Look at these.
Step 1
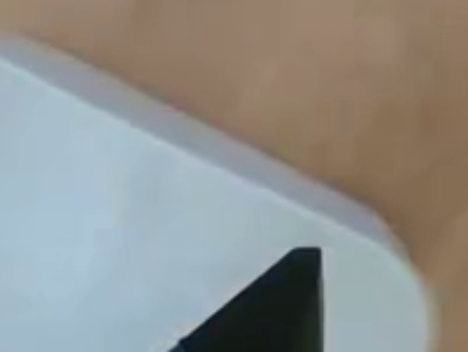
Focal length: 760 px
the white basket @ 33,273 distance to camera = 31.3 centimetres
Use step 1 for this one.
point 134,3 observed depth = 28.8 centimetres
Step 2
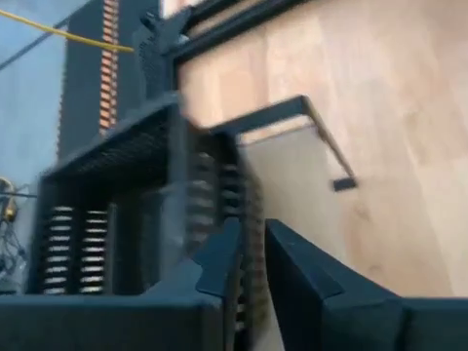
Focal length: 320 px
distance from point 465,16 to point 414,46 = 4.6 centimetres
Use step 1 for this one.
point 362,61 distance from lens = 27.2 centimetres
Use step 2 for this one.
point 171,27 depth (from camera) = 46.1 centimetres
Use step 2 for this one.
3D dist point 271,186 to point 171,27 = 36.9 centimetres
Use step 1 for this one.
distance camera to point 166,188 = 29.6 centimetres
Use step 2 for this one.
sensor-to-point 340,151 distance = 32.0 centimetres
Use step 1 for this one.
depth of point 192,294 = 30.0 centimetres
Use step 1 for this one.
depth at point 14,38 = 30.1 centimetres
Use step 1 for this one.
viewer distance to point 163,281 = 30.1 centimetres
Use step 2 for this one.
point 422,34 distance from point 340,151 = 13.6 centimetres
